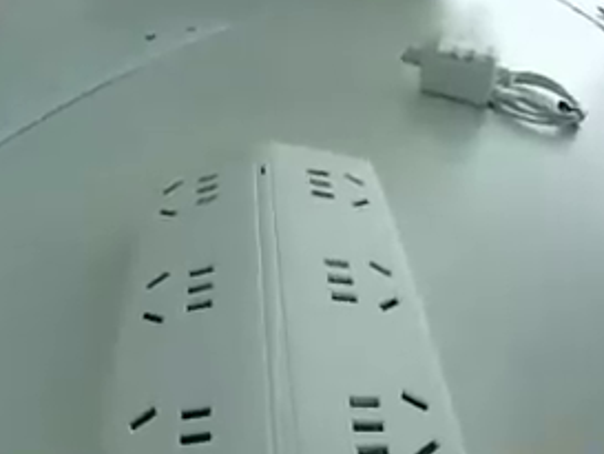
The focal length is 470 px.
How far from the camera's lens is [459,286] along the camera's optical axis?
0.172m

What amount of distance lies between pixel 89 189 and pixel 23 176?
4.9 centimetres

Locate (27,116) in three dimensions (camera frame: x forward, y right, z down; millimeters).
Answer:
(268, -181, -77)

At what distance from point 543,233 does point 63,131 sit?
26.6 centimetres

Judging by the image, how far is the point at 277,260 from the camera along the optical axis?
0.428 ft

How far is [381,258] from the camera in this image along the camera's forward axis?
0.463ft

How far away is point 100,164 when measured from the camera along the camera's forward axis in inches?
8.83

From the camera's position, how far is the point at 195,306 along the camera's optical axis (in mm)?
122

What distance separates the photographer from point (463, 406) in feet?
0.441

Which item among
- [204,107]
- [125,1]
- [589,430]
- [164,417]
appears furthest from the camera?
[125,1]

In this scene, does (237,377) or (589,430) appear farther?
(589,430)

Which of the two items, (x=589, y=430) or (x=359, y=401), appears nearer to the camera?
(x=359, y=401)

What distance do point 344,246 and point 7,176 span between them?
0.192 meters

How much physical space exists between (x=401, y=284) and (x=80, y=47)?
1.197 feet

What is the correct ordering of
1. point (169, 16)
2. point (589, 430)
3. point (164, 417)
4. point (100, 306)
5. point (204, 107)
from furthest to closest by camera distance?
point (169, 16)
point (204, 107)
point (100, 306)
point (589, 430)
point (164, 417)

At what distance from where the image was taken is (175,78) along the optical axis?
0.984 feet

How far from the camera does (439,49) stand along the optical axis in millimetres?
275

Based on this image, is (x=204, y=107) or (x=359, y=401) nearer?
(x=359, y=401)

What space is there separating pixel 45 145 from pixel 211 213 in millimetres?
159

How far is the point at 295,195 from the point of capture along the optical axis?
153 mm

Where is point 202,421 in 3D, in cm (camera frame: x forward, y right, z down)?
(9.7, -2.2, 4.4)

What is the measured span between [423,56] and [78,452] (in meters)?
0.281

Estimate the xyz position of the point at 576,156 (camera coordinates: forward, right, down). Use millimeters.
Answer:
(252, 170, -46)
